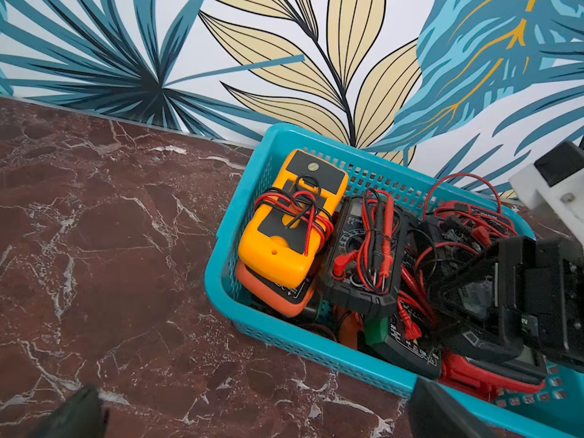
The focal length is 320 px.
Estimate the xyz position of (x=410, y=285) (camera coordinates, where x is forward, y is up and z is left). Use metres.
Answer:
(0.319, -0.059, -0.110)

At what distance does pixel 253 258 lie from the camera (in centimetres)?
27.0

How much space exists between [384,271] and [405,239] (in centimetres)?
6.3

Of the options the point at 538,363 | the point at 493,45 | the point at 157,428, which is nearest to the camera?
the point at 157,428

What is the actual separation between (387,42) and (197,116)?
0.307 metres

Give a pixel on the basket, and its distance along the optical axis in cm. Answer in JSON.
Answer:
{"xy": [309, 343], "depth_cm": 25.0}

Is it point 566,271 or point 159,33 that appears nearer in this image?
point 566,271

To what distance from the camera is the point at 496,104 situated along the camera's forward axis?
557mm

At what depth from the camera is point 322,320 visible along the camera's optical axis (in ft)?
1.217

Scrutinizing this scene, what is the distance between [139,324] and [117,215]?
0.457 ft

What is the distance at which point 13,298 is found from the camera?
0.949 feet

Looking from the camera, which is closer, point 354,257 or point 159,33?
point 354,257

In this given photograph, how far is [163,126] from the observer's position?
1.733 feet

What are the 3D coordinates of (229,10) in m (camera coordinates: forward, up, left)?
(0.416, 0.260, 0.086)

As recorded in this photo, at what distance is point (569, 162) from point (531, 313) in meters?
0.111

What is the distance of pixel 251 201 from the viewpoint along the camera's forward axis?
332mm

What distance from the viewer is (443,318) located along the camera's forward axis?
1.000 ft

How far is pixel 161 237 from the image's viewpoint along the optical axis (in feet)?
1.255
